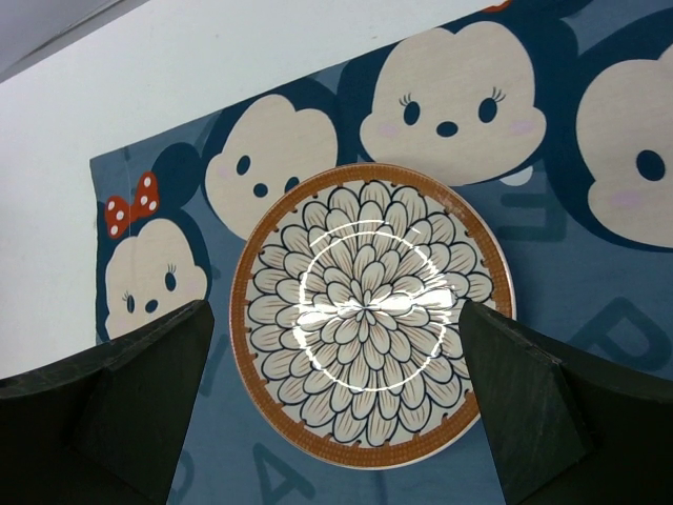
Prompt: Counting everything to the gripper's left as seen by the camera, is the red dotted bow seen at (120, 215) one of the things counted?
Response: Yes.

Prompt: If the red dotted bow is the target, which direction of camera turn would correct the aim, left or right?
Response: Left.

